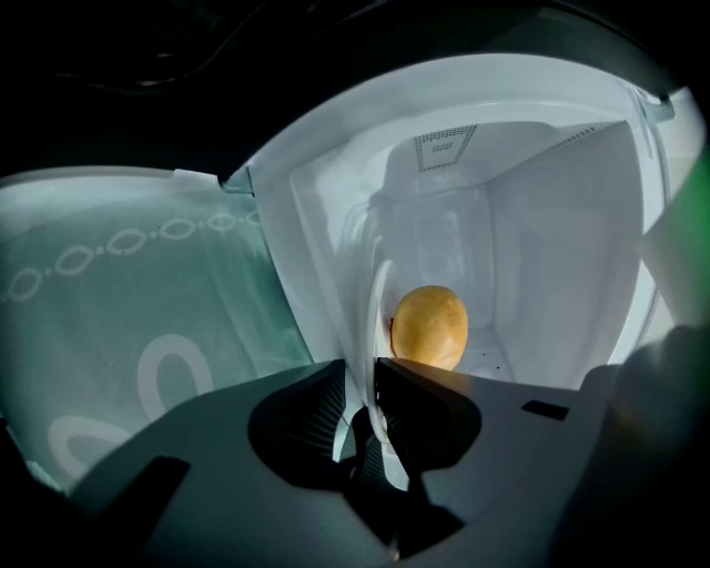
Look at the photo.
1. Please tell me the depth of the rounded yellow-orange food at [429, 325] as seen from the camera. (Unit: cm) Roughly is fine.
~11 cm
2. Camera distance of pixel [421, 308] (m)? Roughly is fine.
~0.12 m
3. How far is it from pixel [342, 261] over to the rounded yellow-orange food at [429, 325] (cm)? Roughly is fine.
~8 cm
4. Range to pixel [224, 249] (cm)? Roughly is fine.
~8 cm
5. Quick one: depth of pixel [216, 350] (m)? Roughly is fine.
~0.07 m
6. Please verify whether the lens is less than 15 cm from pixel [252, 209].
yes
